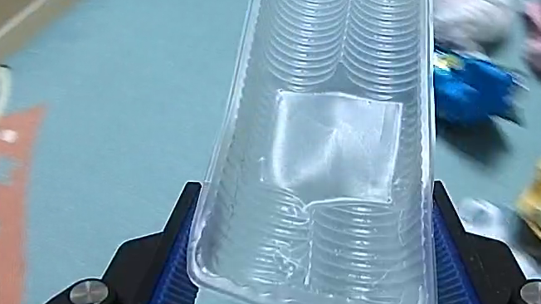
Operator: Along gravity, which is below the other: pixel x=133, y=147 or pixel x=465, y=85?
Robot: pixel x=133, y=147
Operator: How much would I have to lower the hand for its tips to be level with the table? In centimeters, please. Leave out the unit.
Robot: 7.3
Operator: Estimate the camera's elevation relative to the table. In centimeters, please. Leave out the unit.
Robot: 19.6
